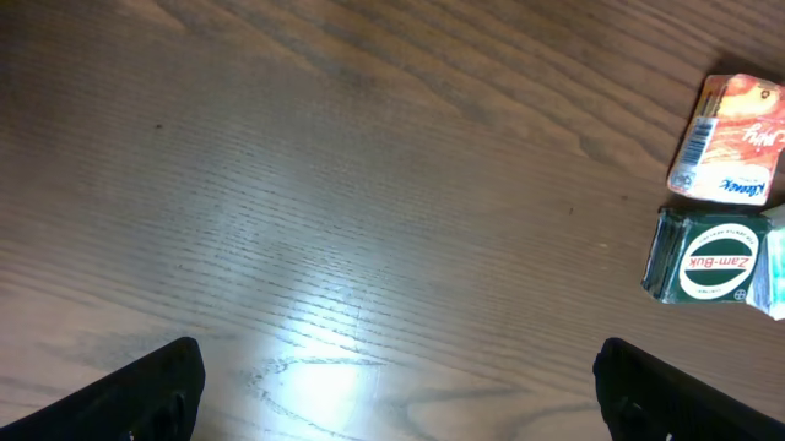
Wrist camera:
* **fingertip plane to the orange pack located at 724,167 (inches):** 6
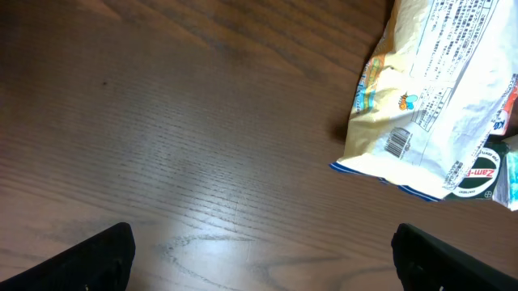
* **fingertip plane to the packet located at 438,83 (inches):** 6
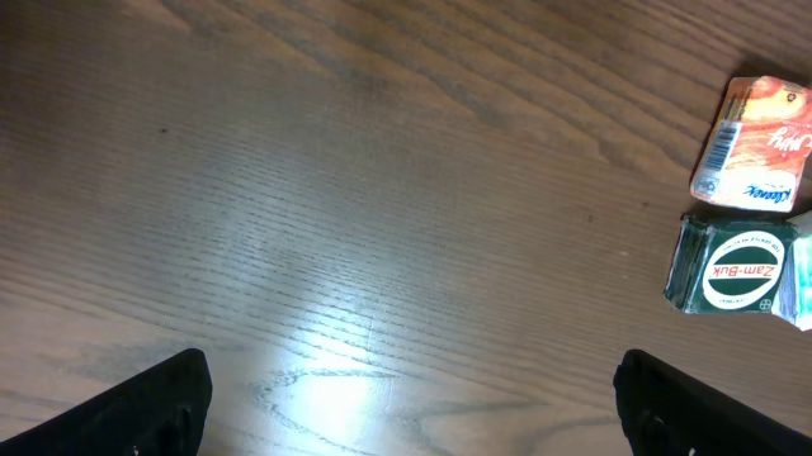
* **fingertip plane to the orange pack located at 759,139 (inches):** 6
